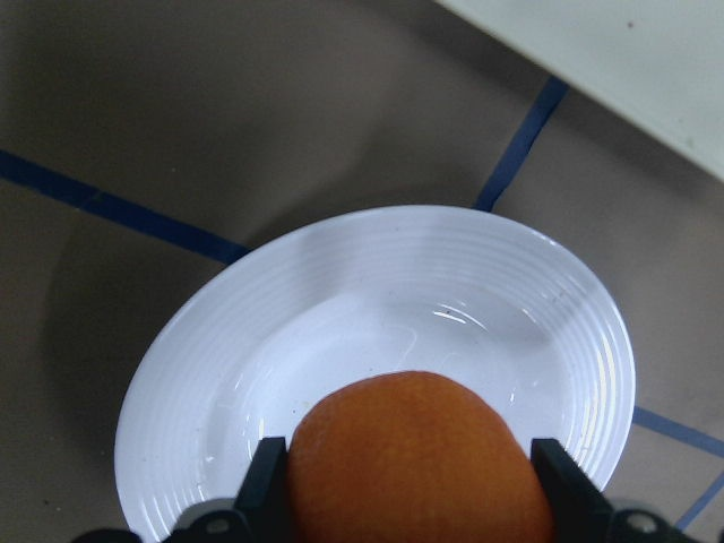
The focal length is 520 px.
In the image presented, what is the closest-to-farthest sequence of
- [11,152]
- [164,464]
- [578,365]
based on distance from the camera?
[11,152] < [164,464] < [578,365]

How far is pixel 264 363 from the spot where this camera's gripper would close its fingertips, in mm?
76

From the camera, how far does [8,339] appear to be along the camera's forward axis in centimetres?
20.8

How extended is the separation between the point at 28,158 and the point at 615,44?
0.227m

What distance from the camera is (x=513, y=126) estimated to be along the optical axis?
0.708 ft

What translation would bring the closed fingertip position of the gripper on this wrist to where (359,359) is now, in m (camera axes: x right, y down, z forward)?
(-0.015, -0.020, 0.071)

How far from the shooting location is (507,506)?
12.1 cm

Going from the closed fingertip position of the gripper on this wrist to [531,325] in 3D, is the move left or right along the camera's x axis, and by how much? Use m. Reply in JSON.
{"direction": "right", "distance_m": 0.058}

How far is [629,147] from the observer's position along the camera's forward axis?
23.0 cm

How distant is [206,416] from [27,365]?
7.8 centimetres

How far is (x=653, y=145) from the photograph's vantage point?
23.1 cm

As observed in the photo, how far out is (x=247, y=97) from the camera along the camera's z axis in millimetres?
192

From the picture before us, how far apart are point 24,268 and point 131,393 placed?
6.6cm

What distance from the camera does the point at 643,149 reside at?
0.759 feet

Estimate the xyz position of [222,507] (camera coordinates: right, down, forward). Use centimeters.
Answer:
(-3.1, 5.1, 11.4)

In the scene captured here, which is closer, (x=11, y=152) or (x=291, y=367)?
(x=11, y=152)

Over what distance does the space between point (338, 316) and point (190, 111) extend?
3.73 inches

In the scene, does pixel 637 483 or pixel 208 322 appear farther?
pixel 637 483

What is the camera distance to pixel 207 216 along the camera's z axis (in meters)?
0.206

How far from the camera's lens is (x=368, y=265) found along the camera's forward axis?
0.191 metres

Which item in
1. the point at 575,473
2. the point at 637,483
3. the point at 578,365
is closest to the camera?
the point at 575,473

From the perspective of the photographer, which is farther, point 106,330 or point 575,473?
point 106,330

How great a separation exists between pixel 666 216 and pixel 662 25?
85mm

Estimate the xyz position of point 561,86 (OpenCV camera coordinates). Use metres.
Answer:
(0.080, -0.076, 0.213)

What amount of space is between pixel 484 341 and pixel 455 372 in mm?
22

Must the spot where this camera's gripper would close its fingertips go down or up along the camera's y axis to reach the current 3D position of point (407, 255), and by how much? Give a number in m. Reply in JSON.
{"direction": "up", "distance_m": 0.064}

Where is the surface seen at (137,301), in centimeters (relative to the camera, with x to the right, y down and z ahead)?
(-9.2, 1.1, 21.3)
